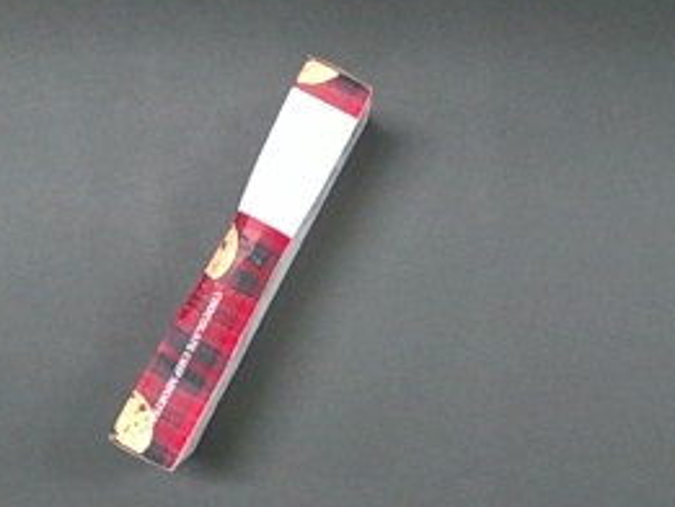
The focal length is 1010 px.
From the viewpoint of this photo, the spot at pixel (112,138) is 587 mm away.
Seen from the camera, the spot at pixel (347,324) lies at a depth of 582 mm.
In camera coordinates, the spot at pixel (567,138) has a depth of 586 mm.
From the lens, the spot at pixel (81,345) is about 580 mm away.
